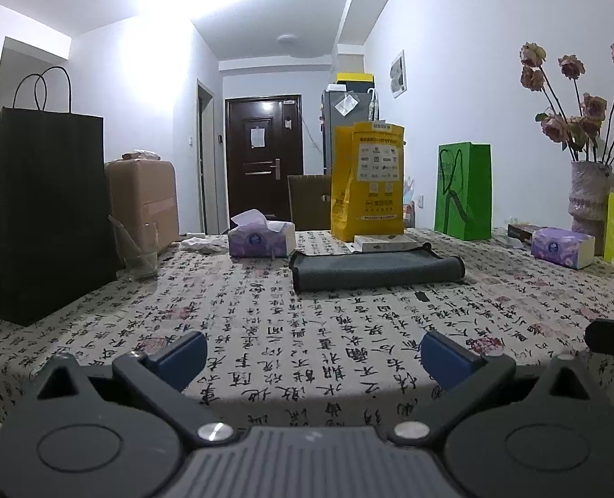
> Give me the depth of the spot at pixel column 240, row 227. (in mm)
Around 727 mm
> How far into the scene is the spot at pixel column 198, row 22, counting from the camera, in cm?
Around 299.8 cm
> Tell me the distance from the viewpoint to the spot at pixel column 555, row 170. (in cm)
Around 88.7 cm
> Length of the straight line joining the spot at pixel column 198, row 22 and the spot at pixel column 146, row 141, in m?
Around 1.574 m
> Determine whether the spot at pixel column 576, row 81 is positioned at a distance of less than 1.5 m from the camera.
Yes
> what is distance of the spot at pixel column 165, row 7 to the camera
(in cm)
Around 252.4 cm
